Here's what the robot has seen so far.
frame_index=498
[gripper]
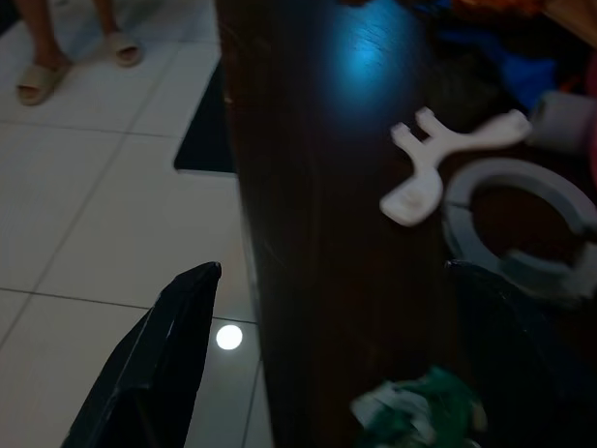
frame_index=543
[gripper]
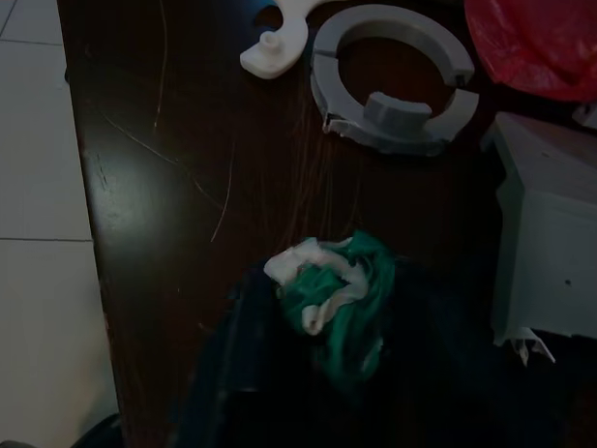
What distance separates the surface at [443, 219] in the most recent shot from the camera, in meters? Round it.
0.12 m

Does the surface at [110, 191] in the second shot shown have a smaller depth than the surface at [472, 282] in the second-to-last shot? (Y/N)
N

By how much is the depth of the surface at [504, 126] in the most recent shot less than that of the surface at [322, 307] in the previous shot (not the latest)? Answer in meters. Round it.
0.03 m

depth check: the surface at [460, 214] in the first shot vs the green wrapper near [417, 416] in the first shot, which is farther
The surface at [460, 214] in the first shot

